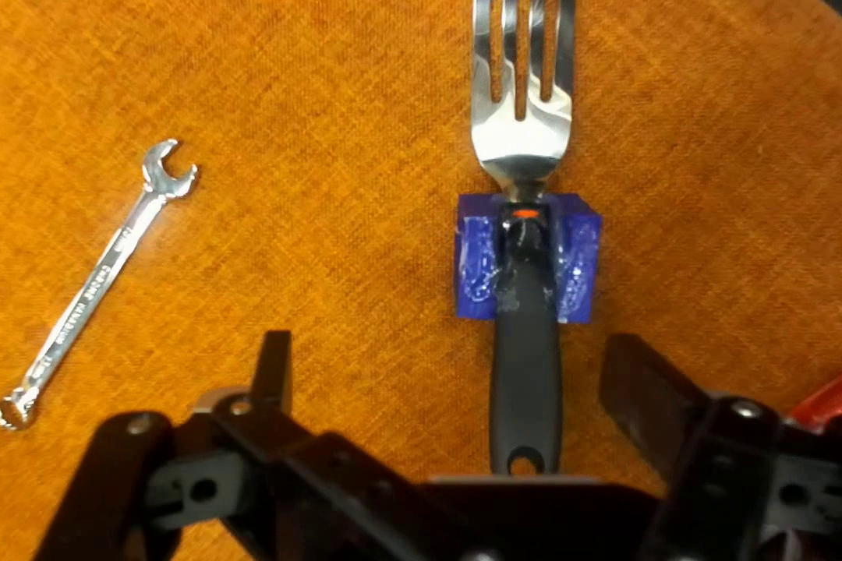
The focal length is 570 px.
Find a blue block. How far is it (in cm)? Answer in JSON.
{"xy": [476, 264], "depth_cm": 21.4}
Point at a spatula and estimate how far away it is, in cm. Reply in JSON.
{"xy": [528, 311], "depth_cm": 20.6}
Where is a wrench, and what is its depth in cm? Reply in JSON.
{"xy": [85, 287], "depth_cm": 27.9}
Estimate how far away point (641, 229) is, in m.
0.25
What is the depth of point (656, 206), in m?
0.25
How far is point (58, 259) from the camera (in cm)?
28.2
